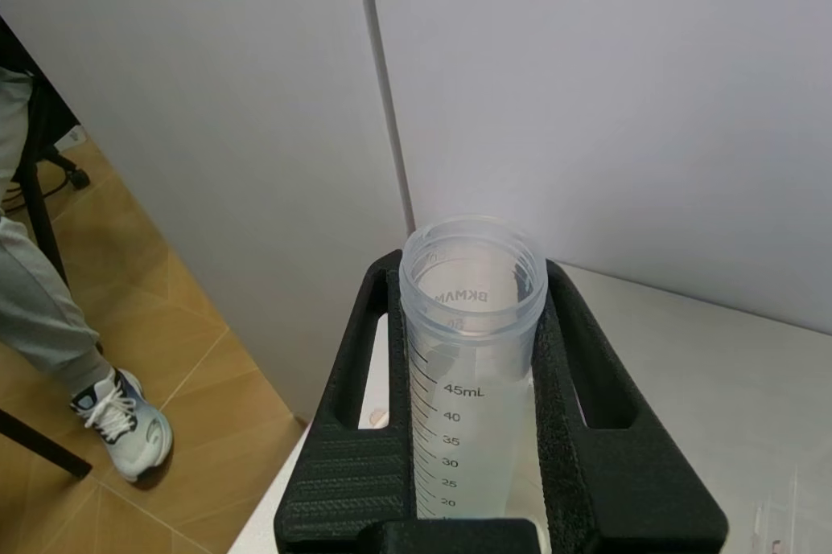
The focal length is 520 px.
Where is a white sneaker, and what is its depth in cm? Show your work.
Position in the image: (126, 420)
Opposite edges: (96, 382), (157, 465)
Span in pixels = sqrt((157 - 96)**2 + (465 - 382)**2) = 103 px
Physical span ~ 22.6 cm
Depth = focal length * physical span / span in pixels = 520 * 22.6 / 103 = 114.1 cm
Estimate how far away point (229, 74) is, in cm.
37.1
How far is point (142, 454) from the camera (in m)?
1.10
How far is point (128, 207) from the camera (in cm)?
175.7
